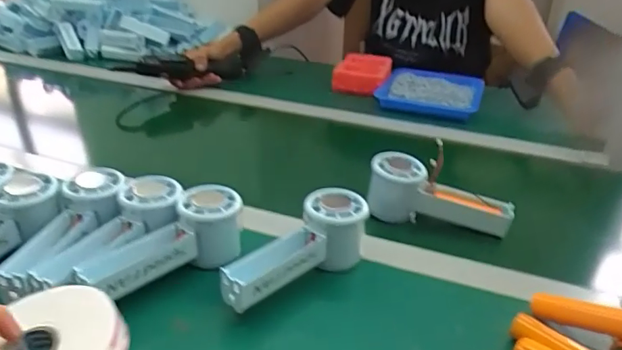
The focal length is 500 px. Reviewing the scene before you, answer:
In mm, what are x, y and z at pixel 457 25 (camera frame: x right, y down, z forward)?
(329, -337, 1125)

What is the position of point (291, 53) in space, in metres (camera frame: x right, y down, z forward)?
(-0.043, -0.272, 1.114)

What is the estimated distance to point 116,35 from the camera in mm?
1061

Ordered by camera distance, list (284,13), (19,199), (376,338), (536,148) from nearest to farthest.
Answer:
(376,338)
(19,199)
(536,148)
(284,13)

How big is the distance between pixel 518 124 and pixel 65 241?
708 mm

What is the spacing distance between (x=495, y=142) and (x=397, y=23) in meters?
0.55

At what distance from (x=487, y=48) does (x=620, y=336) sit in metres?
0.96

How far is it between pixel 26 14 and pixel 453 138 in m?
0.95

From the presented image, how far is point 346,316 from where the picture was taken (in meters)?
0.41

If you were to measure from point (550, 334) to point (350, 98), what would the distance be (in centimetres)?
62.8

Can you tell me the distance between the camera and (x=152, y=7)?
3.676 feet

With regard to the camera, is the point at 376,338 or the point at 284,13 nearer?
the point at 376,338

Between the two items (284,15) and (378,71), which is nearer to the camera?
(378,71)

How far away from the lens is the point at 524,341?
14.50 inches

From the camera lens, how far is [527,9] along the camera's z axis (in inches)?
36.10

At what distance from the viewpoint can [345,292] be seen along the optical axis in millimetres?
443

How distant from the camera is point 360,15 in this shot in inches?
51.40

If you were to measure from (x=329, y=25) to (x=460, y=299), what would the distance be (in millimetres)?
918

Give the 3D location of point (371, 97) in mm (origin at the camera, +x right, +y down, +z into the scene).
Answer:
(111, -141, 914)

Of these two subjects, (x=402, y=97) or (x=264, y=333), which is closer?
(x=264, y=333)

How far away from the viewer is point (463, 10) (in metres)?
1.10

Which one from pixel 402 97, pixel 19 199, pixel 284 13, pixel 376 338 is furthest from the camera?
pixel 284 13

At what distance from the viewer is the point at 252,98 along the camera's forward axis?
887 millimetres
